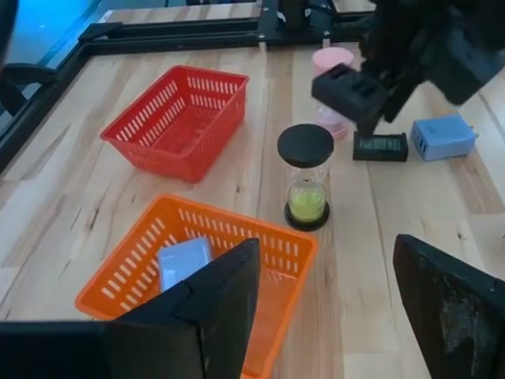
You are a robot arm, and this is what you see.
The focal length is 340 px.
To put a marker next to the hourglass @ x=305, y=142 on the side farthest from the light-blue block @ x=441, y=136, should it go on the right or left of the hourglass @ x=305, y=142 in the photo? left
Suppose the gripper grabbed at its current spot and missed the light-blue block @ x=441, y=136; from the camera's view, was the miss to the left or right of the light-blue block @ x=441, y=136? left
